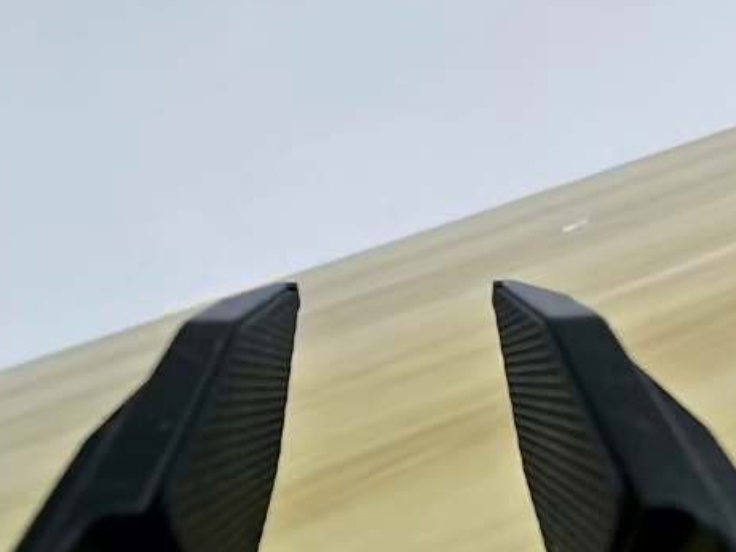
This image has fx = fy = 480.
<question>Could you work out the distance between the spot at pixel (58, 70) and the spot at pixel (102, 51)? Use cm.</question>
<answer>Around 4.6 cm.</answer>
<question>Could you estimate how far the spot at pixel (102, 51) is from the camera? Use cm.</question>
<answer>It's 46.2 cm away.</answer>
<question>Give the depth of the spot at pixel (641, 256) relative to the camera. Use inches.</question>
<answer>Somewhere near 17.3 in.</answer>
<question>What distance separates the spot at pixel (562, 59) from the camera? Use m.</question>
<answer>Looks like 0.588 m.</answer>
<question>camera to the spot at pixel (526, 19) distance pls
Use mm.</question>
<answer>Its depth is about 560 mm.</answer>
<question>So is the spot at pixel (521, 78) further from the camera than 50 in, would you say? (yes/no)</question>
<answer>No</answer>
